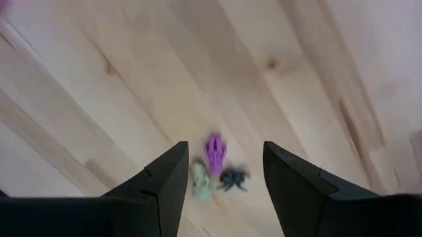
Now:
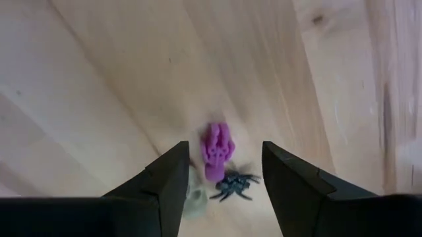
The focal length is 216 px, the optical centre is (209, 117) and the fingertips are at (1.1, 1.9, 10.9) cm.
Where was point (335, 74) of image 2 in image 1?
[296, 99]
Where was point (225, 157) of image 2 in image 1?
[221, 157]
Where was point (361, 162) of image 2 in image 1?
[339, 165]
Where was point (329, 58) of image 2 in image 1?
[287, 87]
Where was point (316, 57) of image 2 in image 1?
[277, 88]
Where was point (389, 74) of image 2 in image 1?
[340, 96]
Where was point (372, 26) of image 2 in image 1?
[315, 65]
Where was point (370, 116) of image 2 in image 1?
[335, 127]
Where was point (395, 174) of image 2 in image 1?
[378, 176]
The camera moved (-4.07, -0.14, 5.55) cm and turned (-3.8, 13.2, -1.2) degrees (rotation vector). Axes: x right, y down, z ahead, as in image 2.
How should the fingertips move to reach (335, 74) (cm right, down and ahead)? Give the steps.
Same point in image 1: (296, 99)
Lens distortion: small
Without the rotation = (296, 99) rotated by (3.8, -13.2, 1.2) degrees = (243, 87)
Shift in x = 243 − 335 = -92 px
Pixels from centre = 243 − 209 = 34 px
Depth = (focal length × move right − pixels from centre × move ahead) / shift = (216 × (-4.07) − 34 × 5.55) / (-92) = (-879.12 − 188.7) / (-92) = -1067.82 / (-92) = 11.6 cm
Right of the camera = (x − centre x) × depth / focal length = (335 − 209) × 11.6 / 216 = 6.8 cm
Down from the camera = (y − centre y) × depth / focal length = (74 − 117) × 11.6 / 216 = -2.3 cm
Offset = (right, down, depth) − fingertips = (6.8, -2.3, 11.6) − (1.1, 1.9, 10.9) = (5.7, -4.2, 0.7) cm
If I closed now, would that point be between the fingertips? no
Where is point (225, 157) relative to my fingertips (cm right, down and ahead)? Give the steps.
Same point in image 1: (221, 157)
Lens distortion: small
Without the rotation = (221, 157) rotated by (3.8, -13.2, 1.2) degrees = (170, 142)
Shift in x = 170 − 225 = -55 px
Pixels from centre = 170 − 209 = -39 px
Depth = (focal length × move right − pixels from centre × move ahead) / shift = (216 × (-4.07) − (-39) × 5.55) / (-55) = (-879.12 − (-216.45)) / (-55) = -662.67 / (-55) = 12.0 cm
Right of the camera = (x − centre x) × depth / focal length = (225 − 209) × 12.0 / 216 = 0.9 cm
Down from the camera = (y − centre y) × depth / focal length = (157 − 117) × 12.0 / 216 = 2.2 cm
Offset = (right, down, depth) − fingertips = (0.9, 2.2, 12.0) − (1.1, 1.9, 10.9) = (-0.2, 0.3, 1.1) cm
If I closed now, would that point be between the fingertips? maybe
